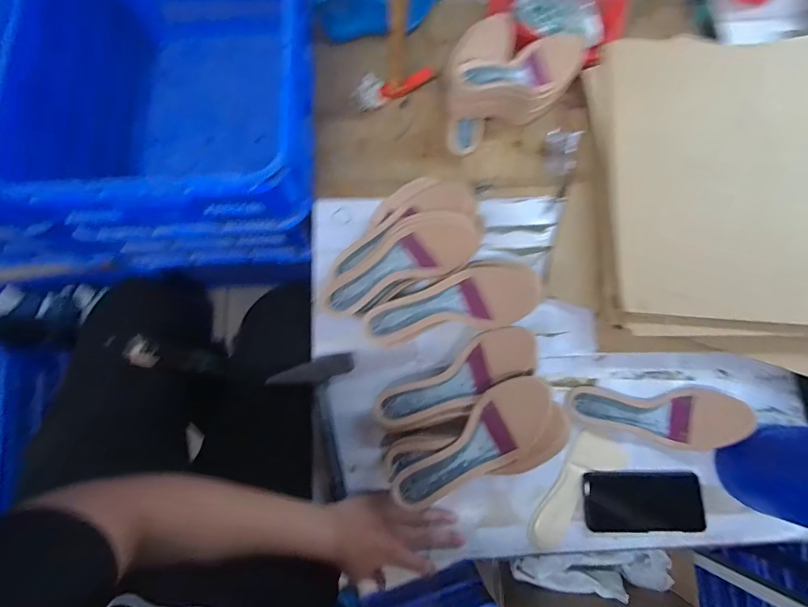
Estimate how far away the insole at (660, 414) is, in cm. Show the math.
Opposite edges: (570, 418), (756, 418)
True size across the line of sight ≈ 27.1 cm
Size in pixels = 756 − 570 = 186 px
Focal length ≈ 400 px
Distance from the camera = focal length × true size / size in pixels = 400 × 27.1 / 186 = 58.3 cm
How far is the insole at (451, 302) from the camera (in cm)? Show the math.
Opposite edges: (364, 318), (543, 289)
True size across the line of sight ≈ 24.7 cm
Size in pixels = √((543 − 364)² + (318 − 289)²) = 181 px
Distance from the camera = focal length × true size / size in pixels = 400 × 24.7 / 181 = 54.6 cm
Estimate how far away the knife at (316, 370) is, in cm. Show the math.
Opposite edges: (267, 385), (352, 353)
True size across the line of sight ≈ 13.1 cm
Size in pixels = √((352 − 267)² + (385 − 353)²) = 91 px
Distance from the camera = focal length × true size / size in pixels = 400 × 13.1 / 91 = 57.6 cm
